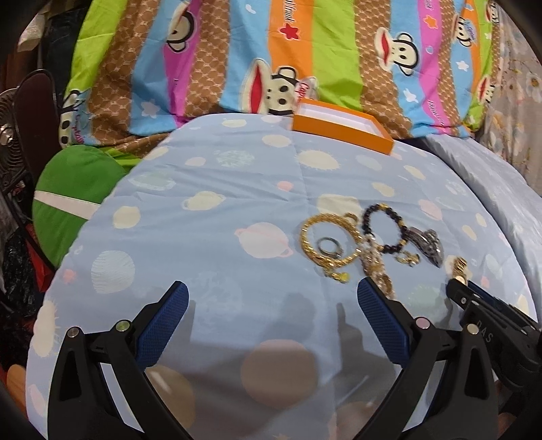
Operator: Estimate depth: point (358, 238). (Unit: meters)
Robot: 0.181
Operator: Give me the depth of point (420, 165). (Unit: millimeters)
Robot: 342
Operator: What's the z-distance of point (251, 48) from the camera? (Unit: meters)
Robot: 0.406
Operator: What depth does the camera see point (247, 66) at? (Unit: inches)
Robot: 17.3
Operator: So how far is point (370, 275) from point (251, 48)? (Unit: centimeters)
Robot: 57.2
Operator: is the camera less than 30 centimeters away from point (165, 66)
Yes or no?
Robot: no
